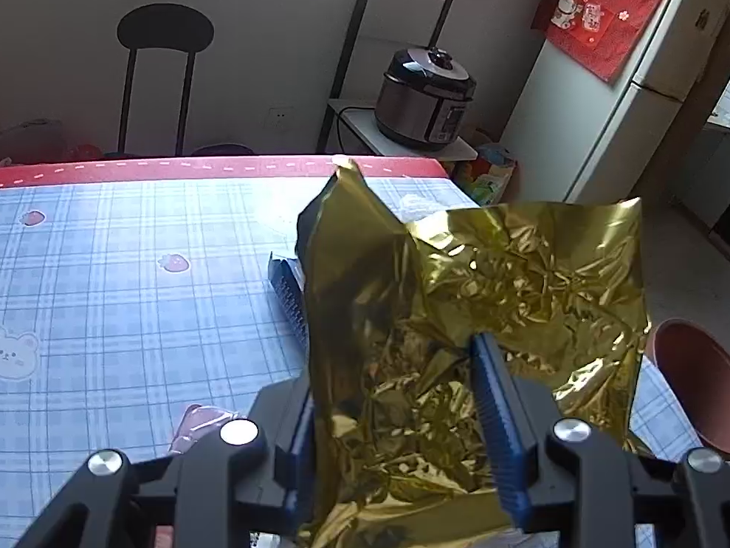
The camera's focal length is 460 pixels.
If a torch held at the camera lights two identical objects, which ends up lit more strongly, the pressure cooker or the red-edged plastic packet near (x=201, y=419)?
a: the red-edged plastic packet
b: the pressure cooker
a
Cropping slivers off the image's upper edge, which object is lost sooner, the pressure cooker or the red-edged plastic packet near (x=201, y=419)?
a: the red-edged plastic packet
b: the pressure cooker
b
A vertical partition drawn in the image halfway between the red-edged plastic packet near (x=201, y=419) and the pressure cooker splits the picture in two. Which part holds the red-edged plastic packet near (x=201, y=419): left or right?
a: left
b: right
a
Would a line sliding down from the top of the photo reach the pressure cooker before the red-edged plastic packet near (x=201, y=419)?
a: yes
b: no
a
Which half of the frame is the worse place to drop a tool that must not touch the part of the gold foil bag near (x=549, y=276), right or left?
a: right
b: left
a
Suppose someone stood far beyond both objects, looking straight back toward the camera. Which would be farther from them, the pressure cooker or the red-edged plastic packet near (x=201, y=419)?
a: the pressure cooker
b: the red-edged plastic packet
b
